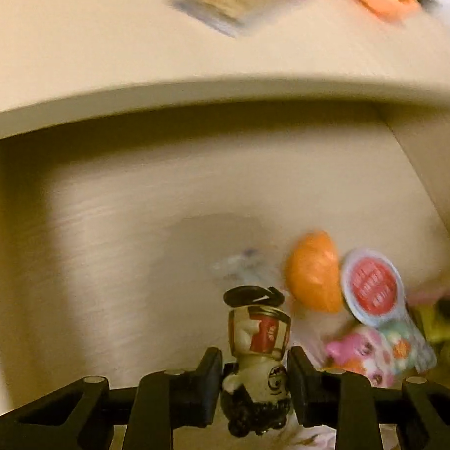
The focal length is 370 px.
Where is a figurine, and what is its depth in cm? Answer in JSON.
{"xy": [259, 366], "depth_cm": 12.9}
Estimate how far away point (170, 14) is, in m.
0.15
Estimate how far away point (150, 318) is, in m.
0.23
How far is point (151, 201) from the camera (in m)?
0.26
